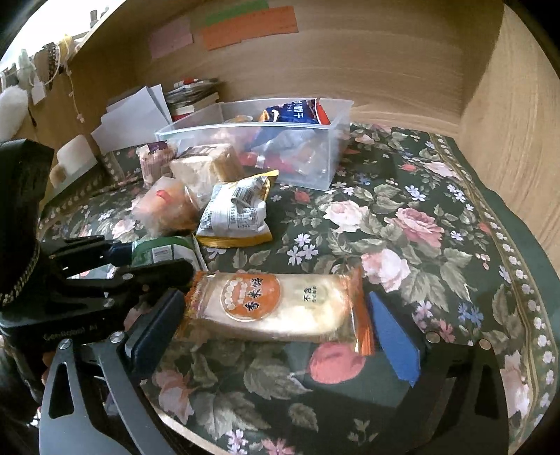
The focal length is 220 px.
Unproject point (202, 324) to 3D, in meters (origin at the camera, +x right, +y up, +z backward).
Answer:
(-0.039, -0.050, -0.104)

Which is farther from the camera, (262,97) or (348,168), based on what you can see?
(262,97)

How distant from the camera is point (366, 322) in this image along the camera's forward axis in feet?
0.290

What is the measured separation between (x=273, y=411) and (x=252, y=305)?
0.182ft

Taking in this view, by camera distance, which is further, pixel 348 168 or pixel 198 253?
pixel 348 168

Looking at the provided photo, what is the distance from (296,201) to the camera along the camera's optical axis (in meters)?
0.210

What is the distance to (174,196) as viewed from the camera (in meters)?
0.178

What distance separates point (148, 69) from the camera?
0.382m

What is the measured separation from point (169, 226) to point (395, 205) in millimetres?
212

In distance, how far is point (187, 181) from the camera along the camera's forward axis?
8.98 inches

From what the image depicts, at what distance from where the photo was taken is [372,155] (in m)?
0.266

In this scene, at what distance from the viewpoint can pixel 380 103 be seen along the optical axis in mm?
318

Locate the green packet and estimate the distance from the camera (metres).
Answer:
(165, 250), 0.139 metres

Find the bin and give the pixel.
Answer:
(336,154)

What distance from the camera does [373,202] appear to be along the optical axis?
19.4cm

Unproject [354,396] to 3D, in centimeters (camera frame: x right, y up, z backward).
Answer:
(3.7, -7.8, -7.5)

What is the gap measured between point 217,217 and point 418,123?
1.324ft

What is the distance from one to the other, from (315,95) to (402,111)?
0.567 feet

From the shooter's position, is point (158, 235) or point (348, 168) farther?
point (348, 168)
